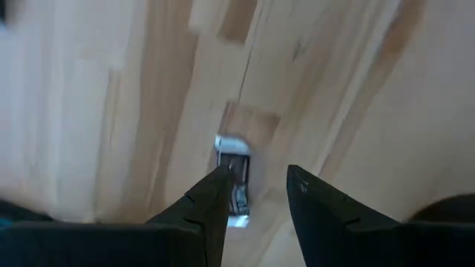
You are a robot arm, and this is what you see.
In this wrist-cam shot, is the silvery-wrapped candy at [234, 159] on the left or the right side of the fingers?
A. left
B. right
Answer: A. left
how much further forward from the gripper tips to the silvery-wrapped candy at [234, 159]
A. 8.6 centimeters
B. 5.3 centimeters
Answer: A. 8.6 centimeters
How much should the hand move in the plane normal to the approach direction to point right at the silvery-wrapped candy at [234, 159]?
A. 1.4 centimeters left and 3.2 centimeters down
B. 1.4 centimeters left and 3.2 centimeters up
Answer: A. 1.4 centimeters left and 3.2 centimeters down
